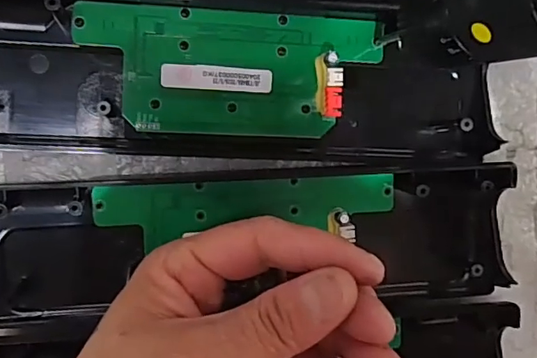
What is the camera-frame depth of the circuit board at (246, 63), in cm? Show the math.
Edges: (71, 37), (383, 55)
Real span across the view ≈ 13.9 cm
Apparent span = √((383 - 71)² + (55 - 37)²) = 313 px
Focal length ≈ 490 px
Distance from the camera = focal length × real span / apparent span = 490 × 13.9 / 313 = 21.8 cm
